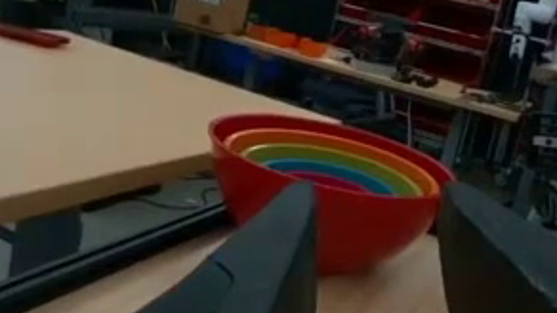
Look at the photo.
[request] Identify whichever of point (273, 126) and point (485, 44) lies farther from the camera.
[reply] point (485, 44)
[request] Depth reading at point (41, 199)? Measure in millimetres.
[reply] 593
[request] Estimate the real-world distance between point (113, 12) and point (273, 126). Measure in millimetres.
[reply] 3160
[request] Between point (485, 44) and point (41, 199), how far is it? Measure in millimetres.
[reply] 3636
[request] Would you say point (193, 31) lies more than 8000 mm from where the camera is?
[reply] No
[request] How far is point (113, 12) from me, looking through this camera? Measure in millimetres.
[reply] 3625
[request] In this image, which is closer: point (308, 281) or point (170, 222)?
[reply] point (308, 281)
